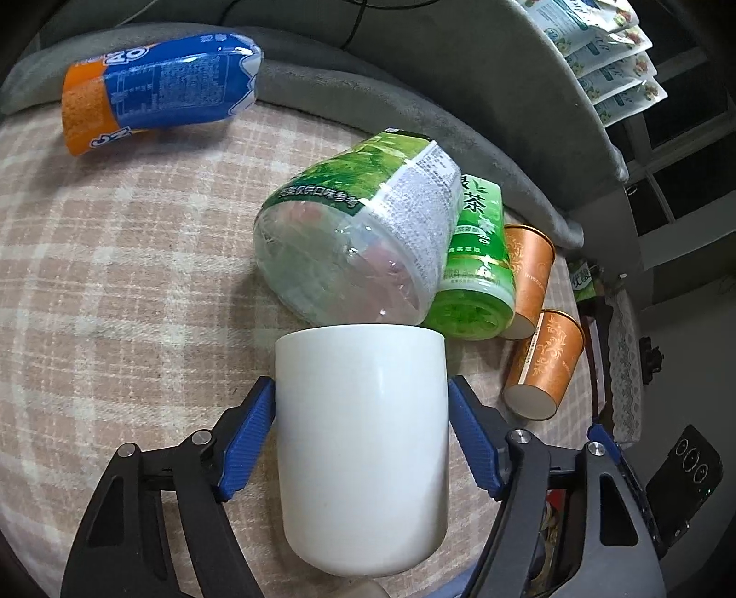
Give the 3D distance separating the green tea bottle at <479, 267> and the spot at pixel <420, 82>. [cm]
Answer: About 20.2 centimeters
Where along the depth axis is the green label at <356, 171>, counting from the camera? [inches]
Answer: About 3.7 inches
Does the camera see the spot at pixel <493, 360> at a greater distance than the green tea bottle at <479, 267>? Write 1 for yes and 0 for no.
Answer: 1
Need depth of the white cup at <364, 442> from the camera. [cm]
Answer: About 8.1 centimeters
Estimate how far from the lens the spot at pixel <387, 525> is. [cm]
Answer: About 7.1 centimeters
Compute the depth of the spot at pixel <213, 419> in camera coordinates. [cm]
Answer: About 11.2 centimeters
